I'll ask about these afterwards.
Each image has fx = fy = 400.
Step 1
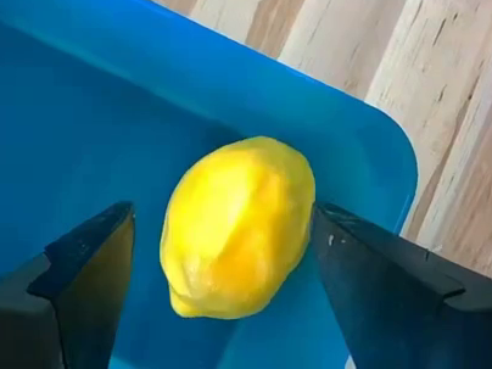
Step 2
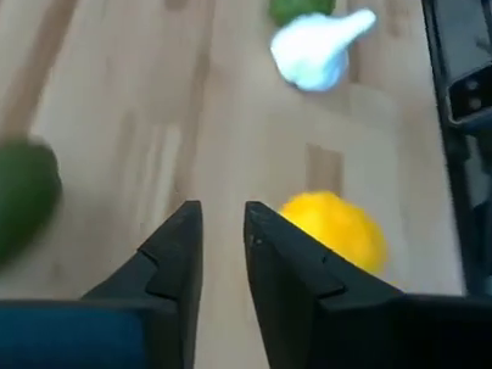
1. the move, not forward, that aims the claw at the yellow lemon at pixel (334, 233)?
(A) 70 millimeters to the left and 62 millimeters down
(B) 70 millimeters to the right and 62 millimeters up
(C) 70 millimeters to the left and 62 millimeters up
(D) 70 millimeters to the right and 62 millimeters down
D
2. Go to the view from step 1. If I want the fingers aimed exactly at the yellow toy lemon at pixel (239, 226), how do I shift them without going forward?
4 millimeters to the right and 5 millimeters down
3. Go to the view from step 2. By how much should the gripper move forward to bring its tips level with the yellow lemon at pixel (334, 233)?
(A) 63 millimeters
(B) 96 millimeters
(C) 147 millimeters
B
